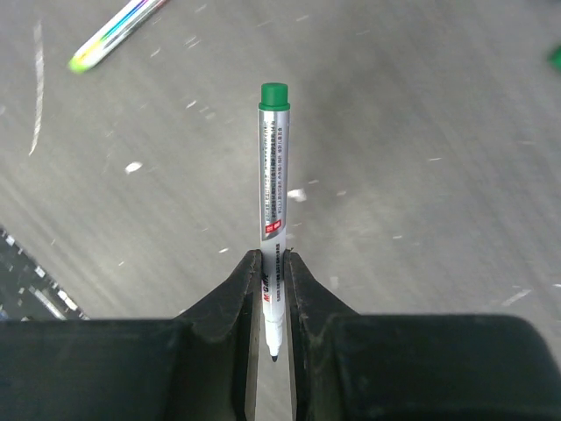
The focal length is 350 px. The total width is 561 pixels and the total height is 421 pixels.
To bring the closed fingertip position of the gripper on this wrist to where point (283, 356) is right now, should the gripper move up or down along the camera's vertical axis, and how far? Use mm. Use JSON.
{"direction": "down", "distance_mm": 87}

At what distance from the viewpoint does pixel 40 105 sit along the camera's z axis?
0.216 metres

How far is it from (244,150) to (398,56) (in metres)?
0.099

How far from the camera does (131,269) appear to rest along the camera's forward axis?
246 millimetres

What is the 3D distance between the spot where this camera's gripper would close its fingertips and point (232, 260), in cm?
8.9

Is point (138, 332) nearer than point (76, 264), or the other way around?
point (138, 332)

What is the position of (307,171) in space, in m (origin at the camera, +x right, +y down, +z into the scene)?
(0.019, -0.026, 0.208)

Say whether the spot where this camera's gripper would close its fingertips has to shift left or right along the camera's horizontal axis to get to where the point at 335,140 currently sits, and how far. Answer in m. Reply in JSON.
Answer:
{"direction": "right", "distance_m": 0.037}

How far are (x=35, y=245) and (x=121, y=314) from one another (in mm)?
80

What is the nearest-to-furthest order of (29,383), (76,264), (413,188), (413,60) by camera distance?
(29,383) < (413,60) < (413,188) < (76,264)

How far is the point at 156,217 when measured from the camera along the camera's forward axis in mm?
231

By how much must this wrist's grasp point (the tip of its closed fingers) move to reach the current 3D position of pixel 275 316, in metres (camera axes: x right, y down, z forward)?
(0.002, 0.029, 0.011)

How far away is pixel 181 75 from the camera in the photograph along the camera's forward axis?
19.9 cm

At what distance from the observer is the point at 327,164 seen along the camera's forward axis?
205mm

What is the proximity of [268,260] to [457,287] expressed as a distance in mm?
143

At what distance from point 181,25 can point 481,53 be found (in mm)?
161

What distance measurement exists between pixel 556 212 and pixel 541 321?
7.3cm

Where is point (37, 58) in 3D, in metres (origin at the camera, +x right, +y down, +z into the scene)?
(-0.145, -0.095, 0.207)

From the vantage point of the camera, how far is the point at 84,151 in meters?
0.222

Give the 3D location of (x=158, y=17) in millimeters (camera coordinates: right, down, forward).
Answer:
(-66, -110, 190)

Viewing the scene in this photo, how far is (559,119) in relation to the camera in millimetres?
181

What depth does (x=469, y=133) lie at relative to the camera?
0.620 feet

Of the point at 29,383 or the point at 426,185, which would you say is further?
the point at 426,185

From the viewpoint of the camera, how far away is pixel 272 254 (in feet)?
0.469

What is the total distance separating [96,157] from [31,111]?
5.0 centimetres

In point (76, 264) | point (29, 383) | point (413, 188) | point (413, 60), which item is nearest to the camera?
point (29, 383)

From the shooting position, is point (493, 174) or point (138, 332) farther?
point (493, 174)
